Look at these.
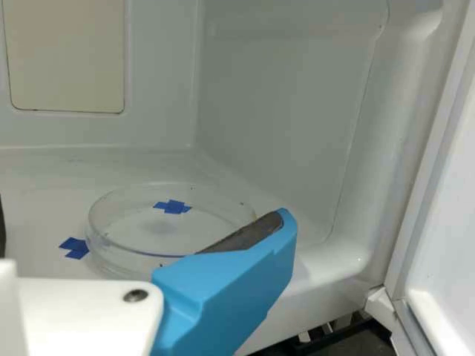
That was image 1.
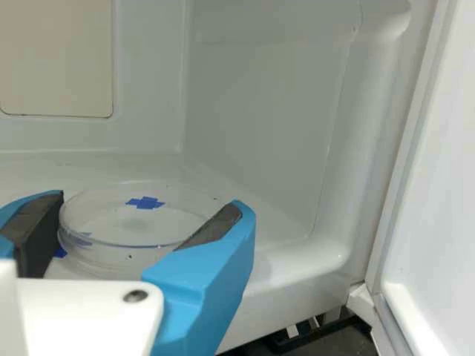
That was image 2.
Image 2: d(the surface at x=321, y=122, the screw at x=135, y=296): 17.6 centimetres
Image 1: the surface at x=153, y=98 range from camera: 38.7 centimetres
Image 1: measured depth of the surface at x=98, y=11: 34.0 centimetres
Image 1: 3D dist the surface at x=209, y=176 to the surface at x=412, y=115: 21.5 centimetres
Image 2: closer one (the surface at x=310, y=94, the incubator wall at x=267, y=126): the surface at x=310, y=94
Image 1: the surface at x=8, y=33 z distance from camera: 31.6 centimetres
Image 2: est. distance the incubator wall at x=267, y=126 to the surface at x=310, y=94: 5.4 centimetres
